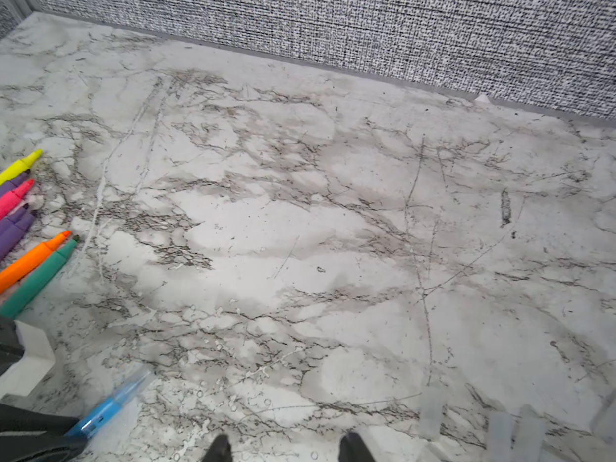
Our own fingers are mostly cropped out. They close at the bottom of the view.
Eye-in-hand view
How far is the blue pen at <107, 409> laterally from where the fingertips are, in millimeters?
left 154
Test item: indicate whether the green pen at <31, 285> is located left or right of the gripper.
left
How much farther forward along the gripper's pointing direction is the blue pen at <107, 409> than the fingertips, in millimeters? Digits only.
136
please estimate depth for the green pen at <31, 285>
Report lengths in millimeters. Digits only.
338
